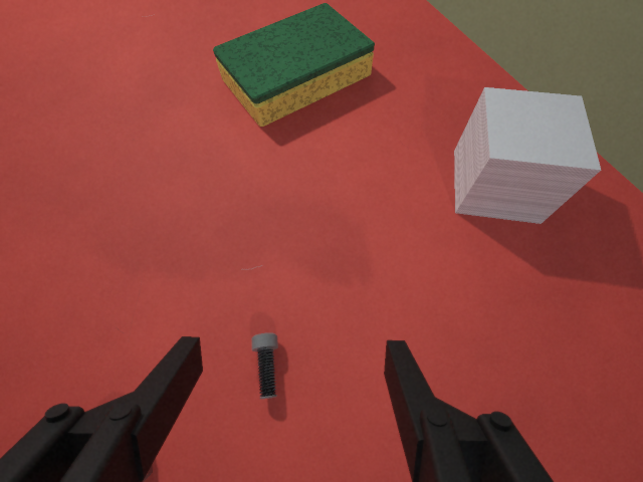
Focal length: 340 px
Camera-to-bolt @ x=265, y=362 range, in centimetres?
15.4 centimeters.
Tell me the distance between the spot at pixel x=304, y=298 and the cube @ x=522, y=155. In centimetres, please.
12.5 centimeters.
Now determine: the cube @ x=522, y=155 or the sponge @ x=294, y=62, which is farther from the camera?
The sponge.
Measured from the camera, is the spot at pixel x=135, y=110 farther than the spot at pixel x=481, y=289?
Yes.
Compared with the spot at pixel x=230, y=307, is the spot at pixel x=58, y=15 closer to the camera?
No.
